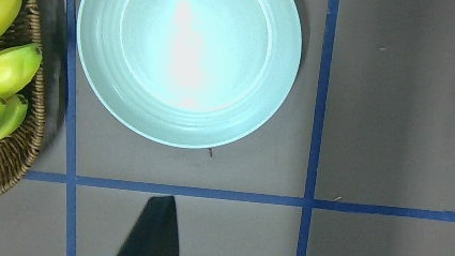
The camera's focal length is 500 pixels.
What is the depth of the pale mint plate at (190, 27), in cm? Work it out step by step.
Physical size ≈ 19.4 cm
Edge pixels: (78, 36), (301, 36)
Size in pixels = 301 − 78 = 223 px
Distance from the camera = focal length × physical size ÷ size in pixels = 500 × 19.4 ÷ 223 = 43.5 cm
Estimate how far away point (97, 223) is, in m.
0.51
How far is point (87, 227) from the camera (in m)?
0.51
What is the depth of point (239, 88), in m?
0.46
